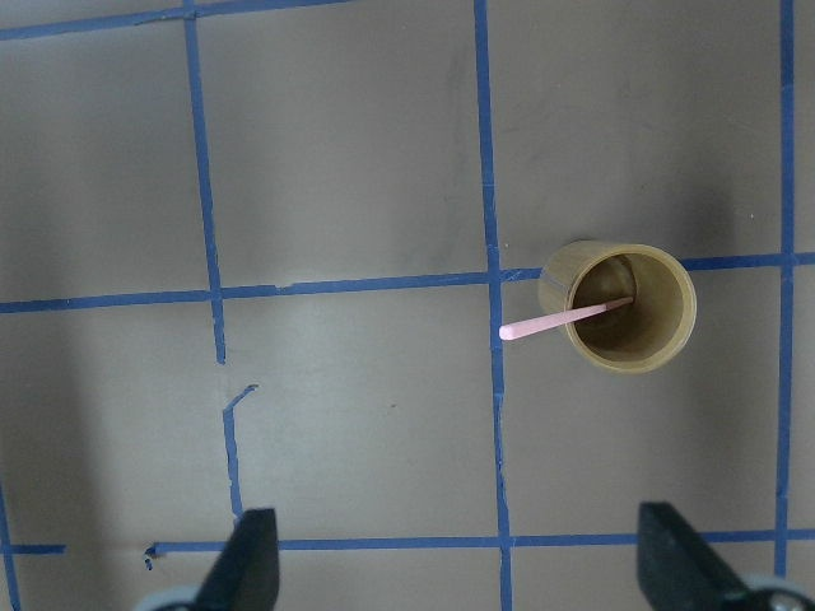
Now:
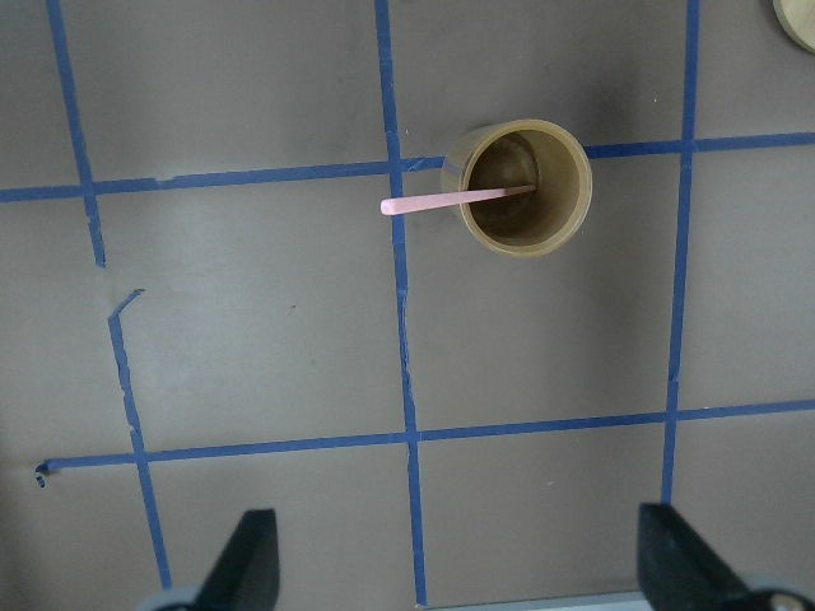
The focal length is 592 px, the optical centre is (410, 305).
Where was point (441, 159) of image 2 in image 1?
[539, 270]
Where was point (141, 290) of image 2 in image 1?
[255, 386]
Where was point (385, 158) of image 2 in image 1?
[485, 269]
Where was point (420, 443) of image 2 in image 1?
[513, 549]
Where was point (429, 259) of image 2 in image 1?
[526, 364]
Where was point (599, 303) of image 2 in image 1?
[699, 413]
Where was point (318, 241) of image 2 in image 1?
[420, 344]
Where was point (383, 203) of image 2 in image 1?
[502, 328]
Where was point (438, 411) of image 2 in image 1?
[532, 517]
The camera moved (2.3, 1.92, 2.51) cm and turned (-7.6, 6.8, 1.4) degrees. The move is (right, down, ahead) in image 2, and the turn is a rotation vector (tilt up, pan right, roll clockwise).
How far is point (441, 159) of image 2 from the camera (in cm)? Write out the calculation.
Same point in image 1: (539, 270)
Lens distortion: small
Without the rotation = (539, 270) rotated by (7.6, -6.8, -1.4) degrees = (467, 189)
Shift in y = 189 - 159 = 30 px
Pixels from centre = 189 - 305 = -116 px
Depth = (focal length × move down - pixels from centre × move ahead) / shift = (592 × 1.92 - (-116) × 2.51) / 30 = (1136.64 - (-291.16)) / 30 = 1427.8 / 30 = 47.6 cm
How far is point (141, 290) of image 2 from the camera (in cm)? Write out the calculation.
Same point in image 1: (255, 386)
Lens distortion: small
Without the rotation = (255, 386) rotated by (7.6, -6.8, -1.4) degrees = (180, 313)
Shift in x = 180 - 141 = 39 px
Pixels from centre = 180 - 410 = -230 px
Depth = (focal length × move right - pixels from centre × move ahead) / shift = (592 × 2.3 - (-230) × 2.51) / 39 = (1361.6 - (-577.3)) / 39 = 1938.9 / 39 = 49.7 cm
